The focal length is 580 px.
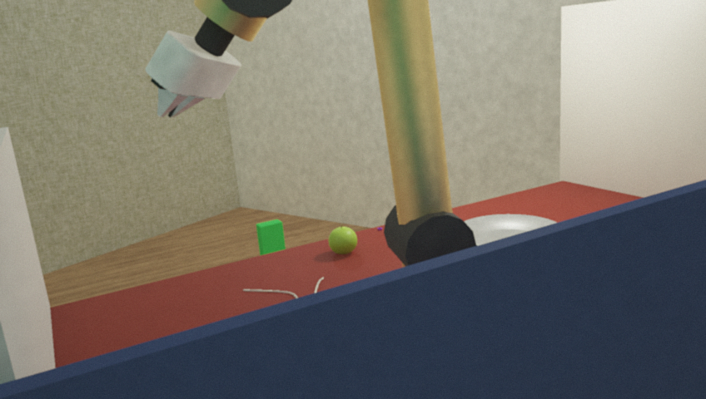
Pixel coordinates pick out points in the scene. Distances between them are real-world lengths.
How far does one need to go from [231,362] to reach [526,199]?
1.284 meters

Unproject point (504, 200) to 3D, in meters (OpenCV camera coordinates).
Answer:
(0.410, 0.003, 1.586)

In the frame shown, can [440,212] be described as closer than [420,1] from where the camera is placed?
No

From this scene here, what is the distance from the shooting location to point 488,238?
50.87 inches

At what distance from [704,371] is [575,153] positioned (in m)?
1.001

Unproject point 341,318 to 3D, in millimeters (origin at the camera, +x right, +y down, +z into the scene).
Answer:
(-9, 97, 475)

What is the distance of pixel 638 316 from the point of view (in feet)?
2.197

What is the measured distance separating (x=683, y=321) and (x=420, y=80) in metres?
0.448

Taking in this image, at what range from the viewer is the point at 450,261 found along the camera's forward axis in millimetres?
524

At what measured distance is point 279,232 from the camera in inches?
109.27

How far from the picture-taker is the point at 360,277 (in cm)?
115.1

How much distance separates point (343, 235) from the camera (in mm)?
1255

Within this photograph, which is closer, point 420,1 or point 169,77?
point 169,77

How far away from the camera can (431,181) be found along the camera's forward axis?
833 mm

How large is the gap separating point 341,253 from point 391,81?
1.800 feet

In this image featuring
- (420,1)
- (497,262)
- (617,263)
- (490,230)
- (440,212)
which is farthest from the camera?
(490,230)

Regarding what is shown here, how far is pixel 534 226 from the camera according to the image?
132.7cm

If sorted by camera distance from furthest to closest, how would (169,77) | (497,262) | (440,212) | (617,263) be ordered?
1. (440,212)
2. (169,77)
3. (617,263)
4. (497,262)

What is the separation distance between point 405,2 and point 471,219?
71.1 centimetres

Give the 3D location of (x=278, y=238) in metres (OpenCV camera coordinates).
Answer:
(-0.354, 0.184, 2.779)

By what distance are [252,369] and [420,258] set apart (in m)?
0.432

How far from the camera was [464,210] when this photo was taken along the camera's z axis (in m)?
1.526
